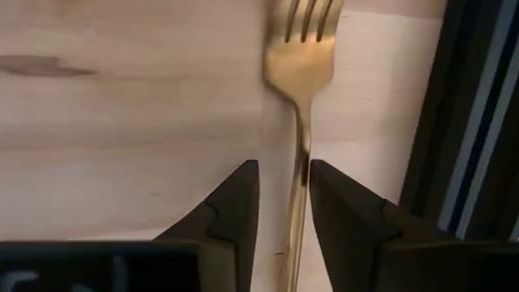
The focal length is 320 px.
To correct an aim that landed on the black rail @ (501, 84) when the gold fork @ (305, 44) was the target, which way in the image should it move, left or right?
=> left
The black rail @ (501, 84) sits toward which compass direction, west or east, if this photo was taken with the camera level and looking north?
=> east
